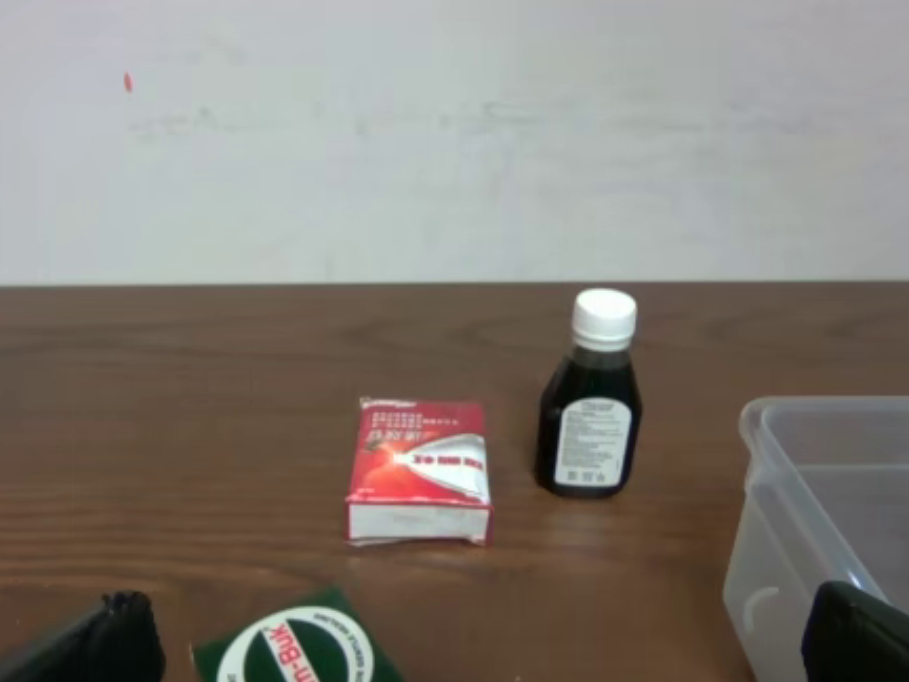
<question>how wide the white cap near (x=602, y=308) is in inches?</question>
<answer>1.1</answer>
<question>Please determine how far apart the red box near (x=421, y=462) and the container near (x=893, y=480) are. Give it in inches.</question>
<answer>8.3</answer>
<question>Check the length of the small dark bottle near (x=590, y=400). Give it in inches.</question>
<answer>4.5</answer>
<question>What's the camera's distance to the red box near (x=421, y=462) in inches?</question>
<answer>13.5</answer>
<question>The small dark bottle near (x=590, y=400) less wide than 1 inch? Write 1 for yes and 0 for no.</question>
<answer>0</answer>
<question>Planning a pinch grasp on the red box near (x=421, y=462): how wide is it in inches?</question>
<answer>2.6</answer>
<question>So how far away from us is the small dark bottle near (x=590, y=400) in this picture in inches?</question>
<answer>13.4</answer>
